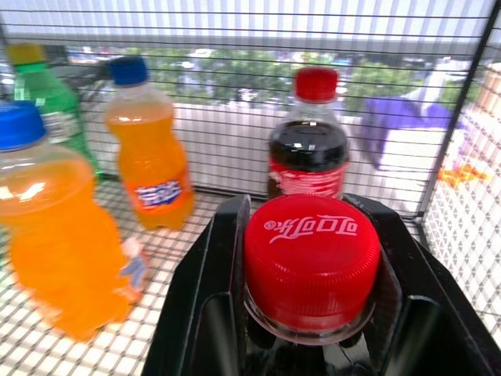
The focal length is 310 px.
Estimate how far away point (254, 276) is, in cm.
6.8
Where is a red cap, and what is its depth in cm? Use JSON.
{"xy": [311, 258], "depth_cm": 6.4}
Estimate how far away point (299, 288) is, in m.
0.062
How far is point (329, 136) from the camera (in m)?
0.223
